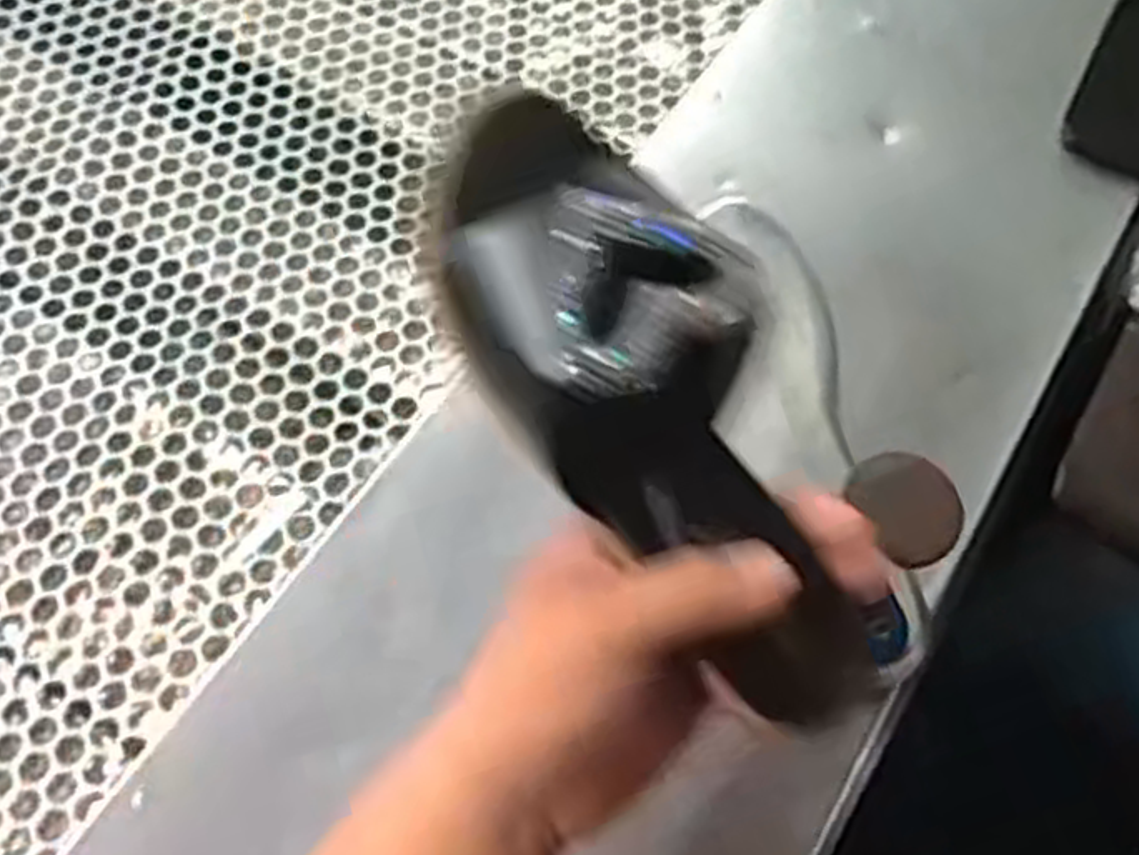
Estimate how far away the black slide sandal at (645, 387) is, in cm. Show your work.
Opposite edges: (459, 133), (879, 673)
Real size ≈ 21.3 cm
Size in the image = √((879 − 459)² + (673 − 133)²) = 684 px
Focal length ≈ 1230 px
Depth = focal length × real size ÷ size in the image = 1230 × 21.3 ÷ 684 = 38.3 cm
